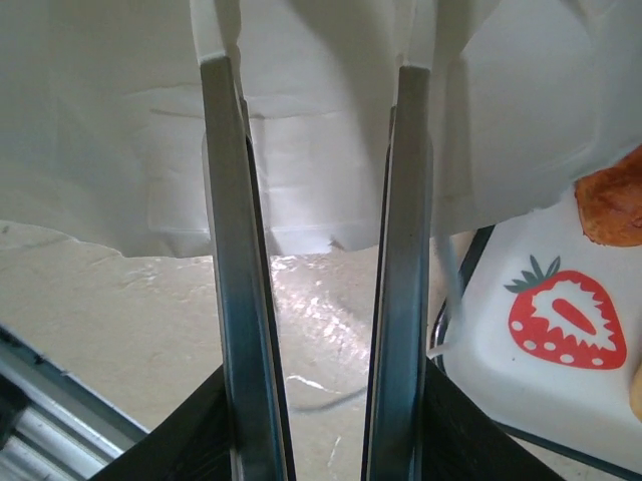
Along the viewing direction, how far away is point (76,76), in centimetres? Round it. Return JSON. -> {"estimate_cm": 20}
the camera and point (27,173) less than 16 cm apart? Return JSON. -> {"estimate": false}
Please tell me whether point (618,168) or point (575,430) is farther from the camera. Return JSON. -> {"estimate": "point (575,430)"}
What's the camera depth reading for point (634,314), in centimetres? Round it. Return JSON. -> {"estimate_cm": 18}
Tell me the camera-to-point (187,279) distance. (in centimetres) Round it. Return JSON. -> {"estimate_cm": 22}
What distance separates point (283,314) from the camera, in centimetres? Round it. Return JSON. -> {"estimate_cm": 21}
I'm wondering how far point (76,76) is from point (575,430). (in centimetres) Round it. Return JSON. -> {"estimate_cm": 31}
